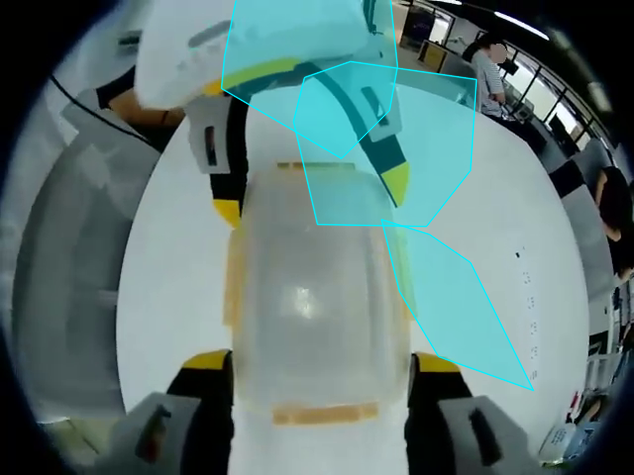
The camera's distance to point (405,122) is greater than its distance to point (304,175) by 5.3 inches.
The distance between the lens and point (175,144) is 10.6 inches.
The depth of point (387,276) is 6.0 inches.
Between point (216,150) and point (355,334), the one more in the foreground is point (216,150).
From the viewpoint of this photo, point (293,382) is 4.8 inches away.
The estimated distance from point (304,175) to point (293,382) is 6.4 inches.
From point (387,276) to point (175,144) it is 15.3 inches.
